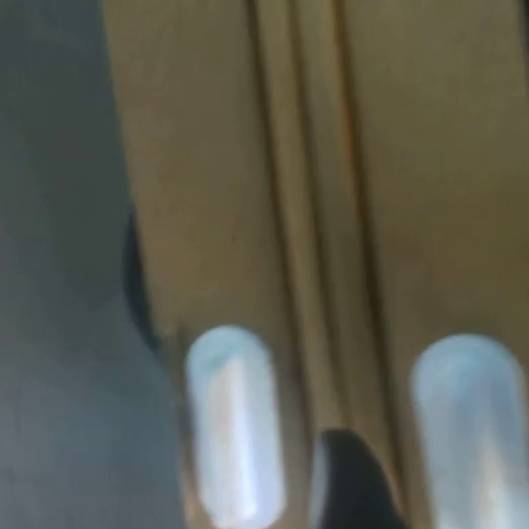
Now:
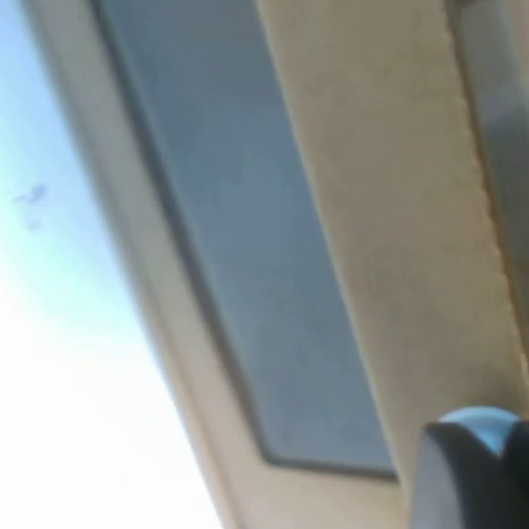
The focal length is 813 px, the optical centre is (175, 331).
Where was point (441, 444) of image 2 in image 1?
on the gripper
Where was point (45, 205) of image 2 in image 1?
out of view
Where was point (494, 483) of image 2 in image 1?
on the gripper
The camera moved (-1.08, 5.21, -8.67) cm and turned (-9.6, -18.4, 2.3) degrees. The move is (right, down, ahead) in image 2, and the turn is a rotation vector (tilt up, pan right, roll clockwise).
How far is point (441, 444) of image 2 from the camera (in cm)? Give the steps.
In image 1: it moves with the camera, so can't triangulate
Depth by eye: about 11.1 cm
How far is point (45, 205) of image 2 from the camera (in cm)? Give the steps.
In image 1: out of view, so can't triangulate
Depth by eye: about 29.9 cm
